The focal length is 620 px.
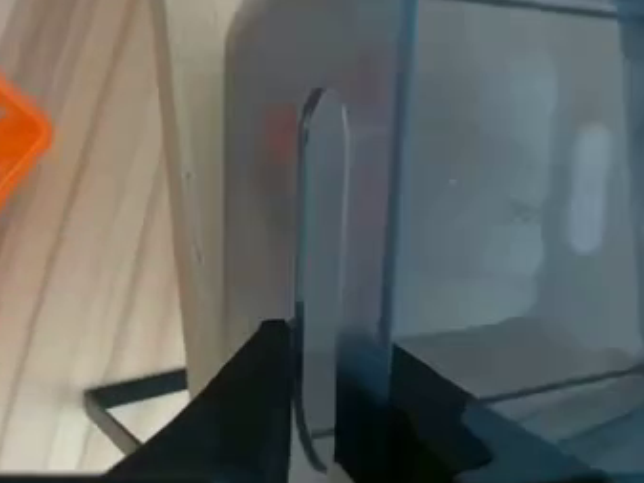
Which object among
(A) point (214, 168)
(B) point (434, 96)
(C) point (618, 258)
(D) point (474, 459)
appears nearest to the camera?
(D) point (474, 459)

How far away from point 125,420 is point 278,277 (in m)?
0.208

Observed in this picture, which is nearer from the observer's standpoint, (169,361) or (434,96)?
(434,96)

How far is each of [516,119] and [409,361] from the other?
14.3 cm

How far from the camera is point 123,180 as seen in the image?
0.293 m

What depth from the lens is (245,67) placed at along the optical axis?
0.144 meters

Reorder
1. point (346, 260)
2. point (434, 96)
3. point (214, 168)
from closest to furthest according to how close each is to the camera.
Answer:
point (346, 260)
point (214, 168)
point (434, 96)

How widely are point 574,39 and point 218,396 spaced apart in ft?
0.626

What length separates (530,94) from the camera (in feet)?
0.689

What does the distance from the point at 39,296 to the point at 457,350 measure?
0.184 metres

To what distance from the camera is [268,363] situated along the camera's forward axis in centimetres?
8.5

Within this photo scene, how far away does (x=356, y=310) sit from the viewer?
0.288 feet

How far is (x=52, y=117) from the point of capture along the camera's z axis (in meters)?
0.274

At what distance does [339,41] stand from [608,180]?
0.573 feet

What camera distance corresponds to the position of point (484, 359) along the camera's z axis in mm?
210

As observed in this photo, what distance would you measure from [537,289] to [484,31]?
90 millimetres

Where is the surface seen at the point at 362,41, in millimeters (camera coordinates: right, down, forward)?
(5, -28, 88)

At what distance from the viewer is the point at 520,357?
22.0 cm

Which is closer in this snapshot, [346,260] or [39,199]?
[346,260]

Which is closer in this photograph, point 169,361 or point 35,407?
point 35,407

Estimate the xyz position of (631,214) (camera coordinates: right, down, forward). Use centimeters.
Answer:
(11.6, -1.0, 24.5)

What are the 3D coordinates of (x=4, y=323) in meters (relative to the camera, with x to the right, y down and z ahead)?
(-0.141, 0.036, 0.262)

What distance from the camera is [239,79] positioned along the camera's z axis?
14.9 centimetres
